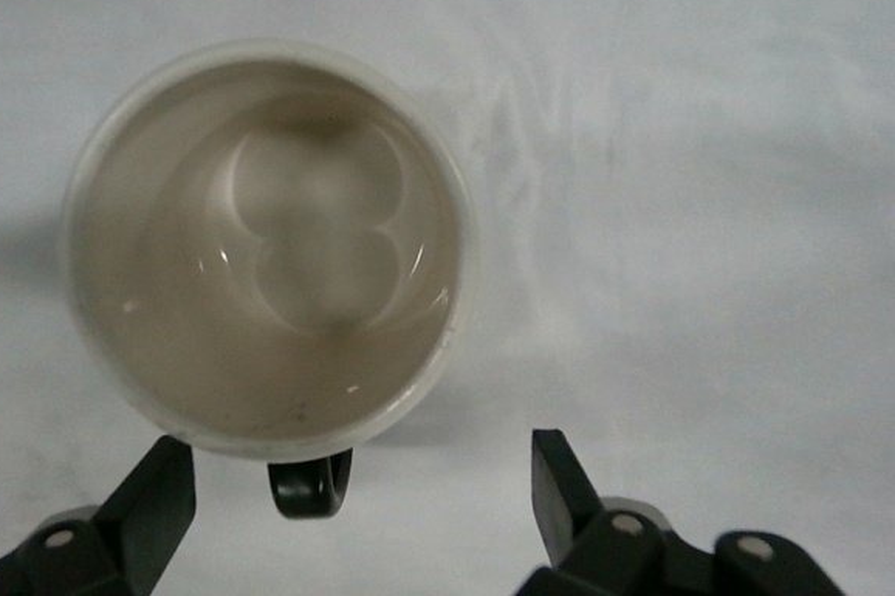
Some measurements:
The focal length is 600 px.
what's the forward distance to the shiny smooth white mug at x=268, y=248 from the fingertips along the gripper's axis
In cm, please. 4.2 centimeters in the pointing direction.
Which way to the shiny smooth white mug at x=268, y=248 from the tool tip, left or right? Easy: left.
